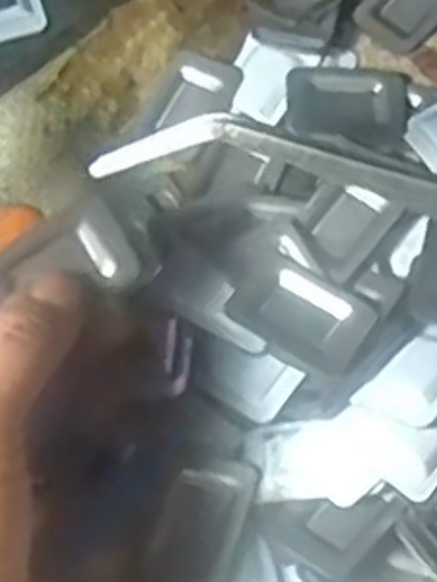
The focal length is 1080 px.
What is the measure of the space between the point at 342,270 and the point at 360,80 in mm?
78

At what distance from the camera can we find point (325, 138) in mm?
351

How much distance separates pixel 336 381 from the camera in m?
0.308

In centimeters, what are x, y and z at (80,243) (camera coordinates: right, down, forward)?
(-3.6, -1.3, 28.6)

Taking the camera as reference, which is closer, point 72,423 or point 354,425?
point 72,423

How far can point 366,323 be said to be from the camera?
0.314m

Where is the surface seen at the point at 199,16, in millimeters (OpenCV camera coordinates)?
(-7, -95, 371)

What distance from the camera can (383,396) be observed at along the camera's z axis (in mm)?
301

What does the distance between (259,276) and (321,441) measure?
5.3cm

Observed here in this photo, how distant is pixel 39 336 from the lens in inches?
9.98

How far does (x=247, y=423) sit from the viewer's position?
31.6cm

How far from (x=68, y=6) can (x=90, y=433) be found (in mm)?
156

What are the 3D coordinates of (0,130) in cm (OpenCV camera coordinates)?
(-7.0, -5.2, 35.4)

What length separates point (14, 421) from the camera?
0.793 ft

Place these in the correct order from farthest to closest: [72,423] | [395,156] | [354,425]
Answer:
1. [395,156]
2. [354,425]
3. [72,423]

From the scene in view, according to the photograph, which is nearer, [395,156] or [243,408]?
[243,408]

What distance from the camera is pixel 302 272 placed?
32.4 centimetres

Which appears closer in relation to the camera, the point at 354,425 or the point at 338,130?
the point at 354,425

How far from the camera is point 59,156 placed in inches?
14.07

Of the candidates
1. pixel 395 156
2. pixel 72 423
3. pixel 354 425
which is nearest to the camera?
pixel 72 423

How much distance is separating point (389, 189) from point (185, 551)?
0.114 meters

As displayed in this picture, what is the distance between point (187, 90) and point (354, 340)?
0.114m

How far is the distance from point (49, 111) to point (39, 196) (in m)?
0.028
